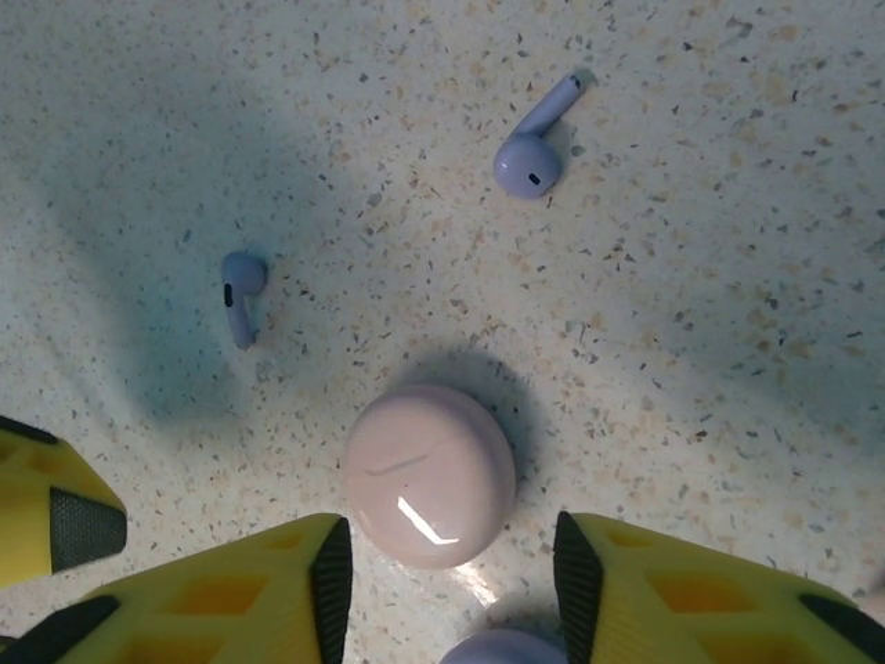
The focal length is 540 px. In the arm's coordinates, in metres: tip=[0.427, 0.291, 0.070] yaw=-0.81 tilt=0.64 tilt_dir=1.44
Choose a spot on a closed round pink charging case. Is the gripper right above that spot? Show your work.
Closed round pink charging case: pixel (429, 475)
Going straight down, the gripper lands at: (542, 470)
Error right in the picture: about -0.023 m
Error up in the picture: about 0.000 m
Picture right, in the arm's axes = (cos(yaw), sin(yaw)) = (cos(-0.81), sin(-0.81)) = (0.689, -0.724)
Picture up, in the arm's axes = (-sin(yaw), cos(yaw)) = (0.724, 0.689)
Move = error right * picture right + error up * picture up = -0.023 * (0.689, -0.724) + 0.000 * (0.724, 0.689) = (-0.016, 0.017) m
Goal = tip + move = (0.427, 0.291) + (-0.016, 0.017) = (0.411, 0.308) m
Distance to move = sqrt((-0.016)^2 + 0.017^2) = 0.023 m
Lined up (within 0.02 m)? 0.023 >= 0.02, so no
